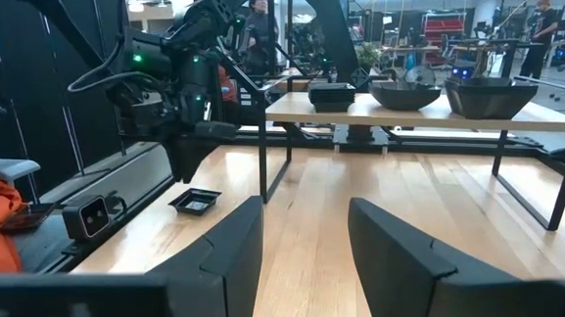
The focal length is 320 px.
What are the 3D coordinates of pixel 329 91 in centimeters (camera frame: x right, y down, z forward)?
(6.5, -9.3, 44.9)

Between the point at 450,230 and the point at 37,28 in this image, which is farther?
the point at 37,28

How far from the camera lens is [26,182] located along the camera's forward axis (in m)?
2.168

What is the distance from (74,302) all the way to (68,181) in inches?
108.47

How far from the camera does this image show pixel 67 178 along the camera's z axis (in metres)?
2.302

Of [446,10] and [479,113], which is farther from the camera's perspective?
[446,10]

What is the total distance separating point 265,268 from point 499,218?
0.347 m

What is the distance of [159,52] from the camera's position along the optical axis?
1.494 ft

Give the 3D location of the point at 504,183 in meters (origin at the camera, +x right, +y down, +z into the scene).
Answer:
(0.388, 0.044, 0.561)

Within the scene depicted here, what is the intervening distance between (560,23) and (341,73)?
4977mm

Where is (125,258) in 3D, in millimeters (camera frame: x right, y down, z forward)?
(-192, 123, 382)

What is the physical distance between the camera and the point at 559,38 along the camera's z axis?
4.107 m

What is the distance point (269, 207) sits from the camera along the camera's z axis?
49.7 centimetres

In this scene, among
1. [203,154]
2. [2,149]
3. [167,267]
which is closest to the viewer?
[167,267]

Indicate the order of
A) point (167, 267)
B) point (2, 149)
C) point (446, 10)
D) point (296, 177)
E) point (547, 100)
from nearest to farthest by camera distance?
point (167, 267), point (296, 177), point (2, 149), point (446, 10), point (547, 100)

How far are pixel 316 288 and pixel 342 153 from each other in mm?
431

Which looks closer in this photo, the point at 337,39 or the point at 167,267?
the point at 167,267

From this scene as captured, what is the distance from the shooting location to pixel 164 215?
0.478 meters

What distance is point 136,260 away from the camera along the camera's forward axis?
1.240 feet

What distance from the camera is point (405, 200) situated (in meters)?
0.516

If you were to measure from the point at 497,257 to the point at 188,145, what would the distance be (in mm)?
431

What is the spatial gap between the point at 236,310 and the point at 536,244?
47.5 cm

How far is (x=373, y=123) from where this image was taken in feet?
1.443
